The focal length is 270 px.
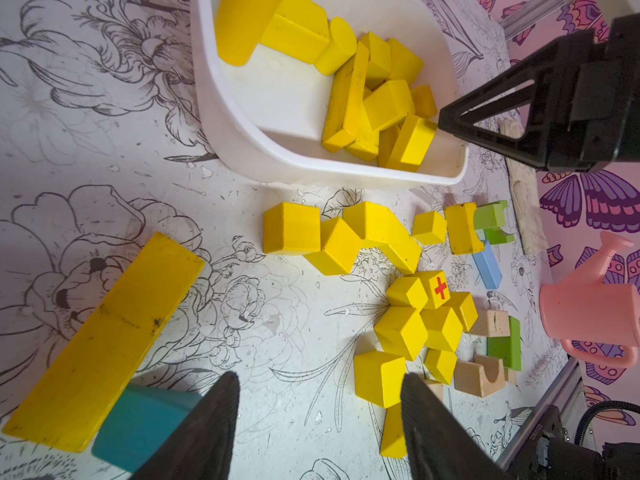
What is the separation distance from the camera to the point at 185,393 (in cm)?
14.9

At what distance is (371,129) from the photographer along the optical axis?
0.819 feet

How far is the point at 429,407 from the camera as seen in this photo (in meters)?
0.08

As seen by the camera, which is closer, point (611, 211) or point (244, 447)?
point (244, 447)

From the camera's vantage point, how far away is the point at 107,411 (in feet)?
0.40

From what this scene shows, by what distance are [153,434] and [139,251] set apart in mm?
85

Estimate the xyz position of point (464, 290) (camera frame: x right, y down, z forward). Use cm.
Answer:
(18.6, 6.0, 34.5)

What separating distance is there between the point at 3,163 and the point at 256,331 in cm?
14.8

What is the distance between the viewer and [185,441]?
0.217 ft

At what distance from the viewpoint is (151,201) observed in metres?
0.15

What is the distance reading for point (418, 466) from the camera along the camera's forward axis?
84mm

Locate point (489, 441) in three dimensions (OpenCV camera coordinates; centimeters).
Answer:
(20.8, 23.1, 33.2)

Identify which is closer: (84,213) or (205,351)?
(84,213)

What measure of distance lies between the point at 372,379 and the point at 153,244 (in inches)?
6.85

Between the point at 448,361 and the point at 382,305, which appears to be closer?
the point at 382,305

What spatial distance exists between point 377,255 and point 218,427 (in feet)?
0.66

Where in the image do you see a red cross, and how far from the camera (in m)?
[440, 288], 0.262 m

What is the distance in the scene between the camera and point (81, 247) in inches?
5.32

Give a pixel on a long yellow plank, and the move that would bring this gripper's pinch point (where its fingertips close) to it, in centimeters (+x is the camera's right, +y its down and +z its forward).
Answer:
[105,341], offset (-9.9, -0.6, 2.8)
